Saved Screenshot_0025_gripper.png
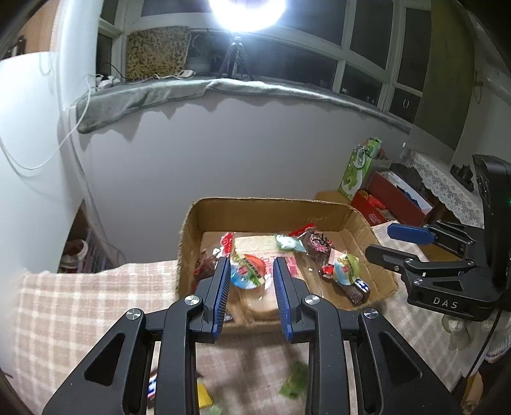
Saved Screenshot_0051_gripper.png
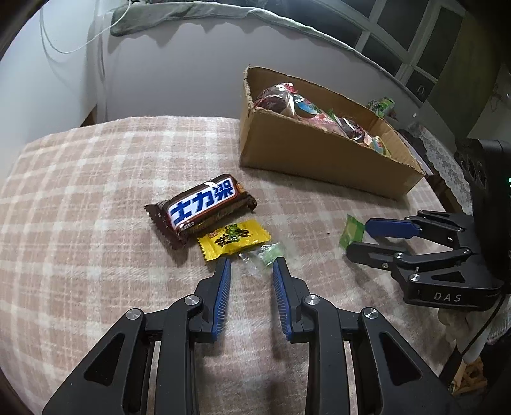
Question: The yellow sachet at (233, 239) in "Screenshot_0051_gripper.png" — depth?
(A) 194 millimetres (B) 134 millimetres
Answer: B

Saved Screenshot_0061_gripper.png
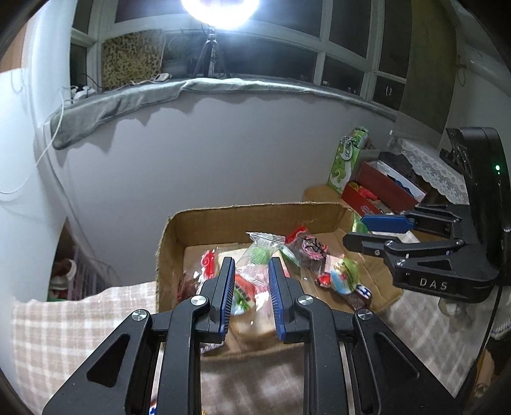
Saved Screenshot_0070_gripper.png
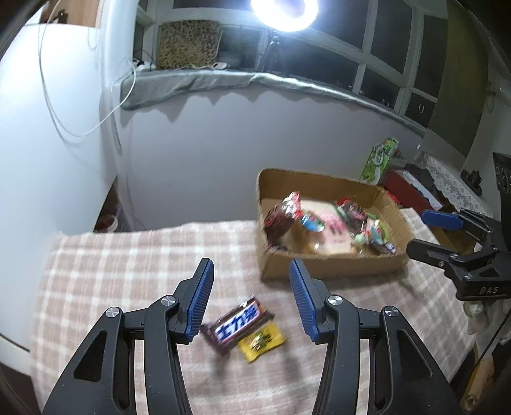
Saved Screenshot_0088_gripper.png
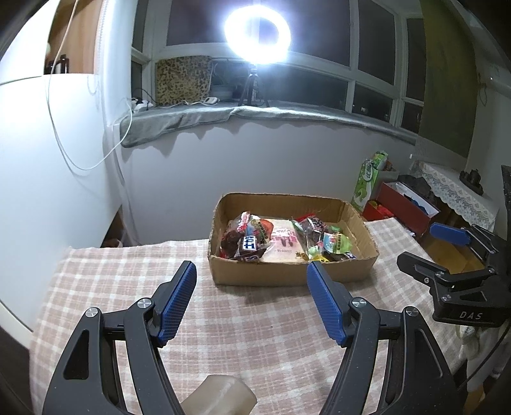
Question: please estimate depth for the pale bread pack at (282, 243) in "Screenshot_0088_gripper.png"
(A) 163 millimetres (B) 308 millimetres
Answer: B

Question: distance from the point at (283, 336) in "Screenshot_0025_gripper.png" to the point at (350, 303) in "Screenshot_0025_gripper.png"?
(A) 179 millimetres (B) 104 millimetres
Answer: B

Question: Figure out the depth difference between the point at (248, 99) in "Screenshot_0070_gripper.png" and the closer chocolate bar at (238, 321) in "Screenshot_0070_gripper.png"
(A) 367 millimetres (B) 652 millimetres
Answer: A

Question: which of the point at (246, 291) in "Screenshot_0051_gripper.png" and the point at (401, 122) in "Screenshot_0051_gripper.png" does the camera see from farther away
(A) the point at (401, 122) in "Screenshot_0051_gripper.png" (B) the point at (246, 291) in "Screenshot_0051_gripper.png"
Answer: A

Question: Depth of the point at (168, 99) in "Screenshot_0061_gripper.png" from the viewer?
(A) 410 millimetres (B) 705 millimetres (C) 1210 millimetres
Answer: A

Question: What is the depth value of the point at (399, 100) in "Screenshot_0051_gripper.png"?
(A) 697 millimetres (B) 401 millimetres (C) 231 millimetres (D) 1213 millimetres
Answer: A

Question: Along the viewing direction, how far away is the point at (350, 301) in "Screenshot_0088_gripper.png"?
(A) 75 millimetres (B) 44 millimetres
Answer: A

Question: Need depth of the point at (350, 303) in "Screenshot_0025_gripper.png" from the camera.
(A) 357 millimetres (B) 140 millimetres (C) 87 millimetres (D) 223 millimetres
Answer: D

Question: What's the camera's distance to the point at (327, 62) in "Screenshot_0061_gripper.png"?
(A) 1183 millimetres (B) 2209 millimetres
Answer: A

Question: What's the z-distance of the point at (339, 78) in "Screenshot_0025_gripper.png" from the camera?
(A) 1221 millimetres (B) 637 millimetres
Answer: A

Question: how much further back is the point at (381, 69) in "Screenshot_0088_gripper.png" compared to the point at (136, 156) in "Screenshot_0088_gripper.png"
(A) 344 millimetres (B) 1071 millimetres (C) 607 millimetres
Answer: C

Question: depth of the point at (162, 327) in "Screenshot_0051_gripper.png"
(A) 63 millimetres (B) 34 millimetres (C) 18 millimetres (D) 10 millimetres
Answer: A

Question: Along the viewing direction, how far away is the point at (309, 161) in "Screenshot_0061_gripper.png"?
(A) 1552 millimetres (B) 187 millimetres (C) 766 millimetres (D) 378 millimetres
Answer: C

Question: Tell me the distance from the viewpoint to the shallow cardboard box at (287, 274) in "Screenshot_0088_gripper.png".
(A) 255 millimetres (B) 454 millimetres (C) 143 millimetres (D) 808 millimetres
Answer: A

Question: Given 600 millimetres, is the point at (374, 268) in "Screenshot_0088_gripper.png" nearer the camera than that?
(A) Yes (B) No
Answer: A

